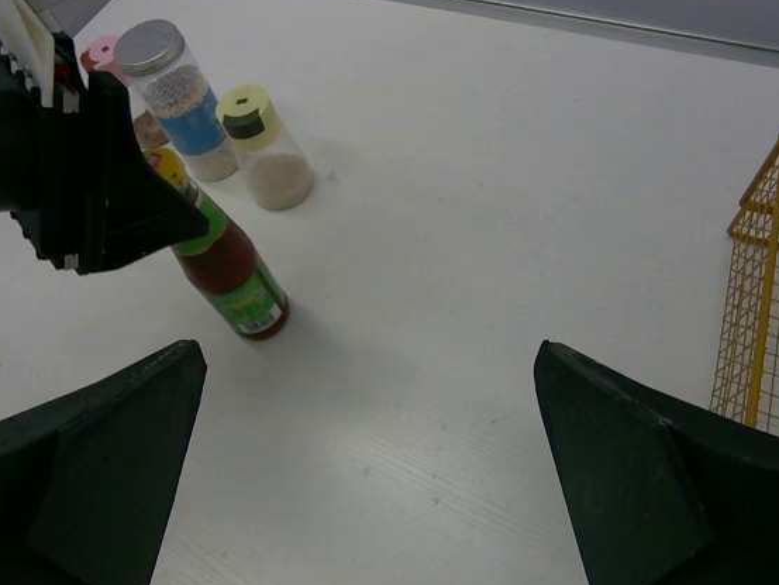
Are my finger tips less than 10 inches off from the yellow-green-capped shaker at x=262, y=143? Yes or no?
Answer:
no
